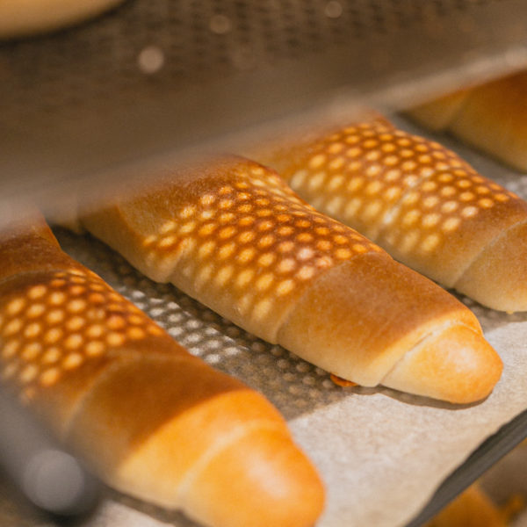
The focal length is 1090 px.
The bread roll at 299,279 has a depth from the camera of 31.4 centimeters.
